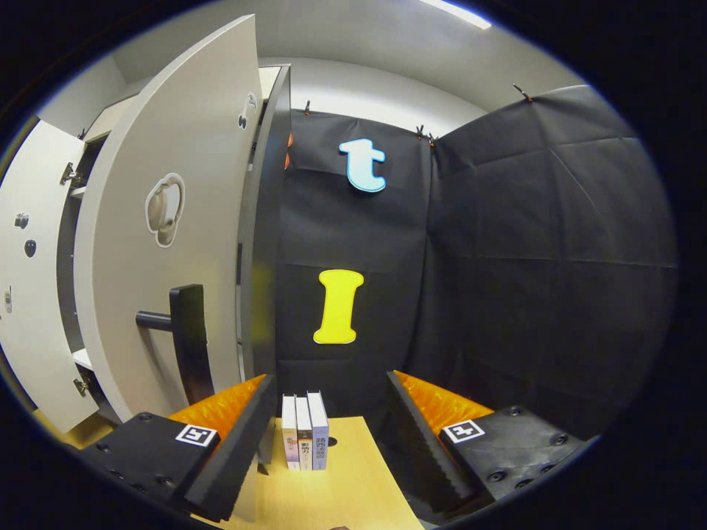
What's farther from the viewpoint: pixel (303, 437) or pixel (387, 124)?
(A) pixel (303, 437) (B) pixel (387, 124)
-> B
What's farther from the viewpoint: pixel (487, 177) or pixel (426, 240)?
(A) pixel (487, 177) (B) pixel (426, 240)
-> B
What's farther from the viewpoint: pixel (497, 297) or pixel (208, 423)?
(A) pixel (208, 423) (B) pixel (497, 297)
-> B
